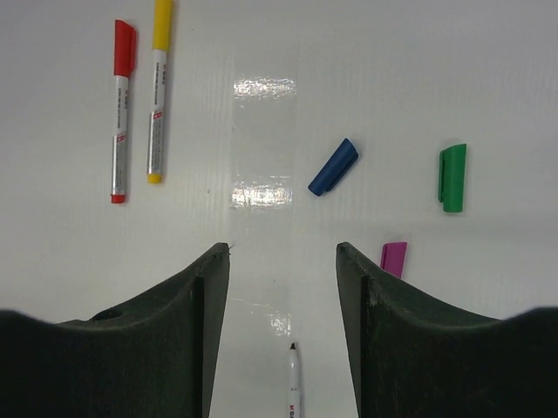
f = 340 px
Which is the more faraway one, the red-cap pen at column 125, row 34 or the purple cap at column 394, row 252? The red-cap pen
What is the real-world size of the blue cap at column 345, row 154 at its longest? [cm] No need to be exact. Roughly 4 cm
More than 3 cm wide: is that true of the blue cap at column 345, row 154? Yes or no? No
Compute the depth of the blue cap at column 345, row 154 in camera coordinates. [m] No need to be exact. Roughly 0.22 m
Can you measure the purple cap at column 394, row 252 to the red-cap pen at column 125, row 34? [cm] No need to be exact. Roughly 26 cm
